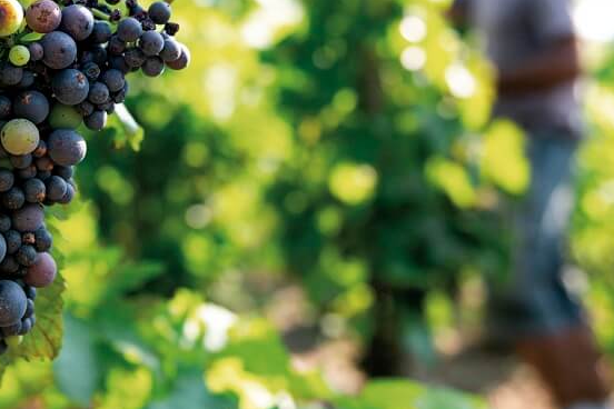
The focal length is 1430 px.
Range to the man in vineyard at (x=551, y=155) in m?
Approximately 4.4 meters
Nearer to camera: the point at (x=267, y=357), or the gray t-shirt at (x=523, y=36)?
The point at (x=267, y=357)
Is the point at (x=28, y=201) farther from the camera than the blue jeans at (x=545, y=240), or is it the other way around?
The blue jeans at (x=545, y=240)
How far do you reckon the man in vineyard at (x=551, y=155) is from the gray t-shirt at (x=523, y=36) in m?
Approximately 0.4 meters
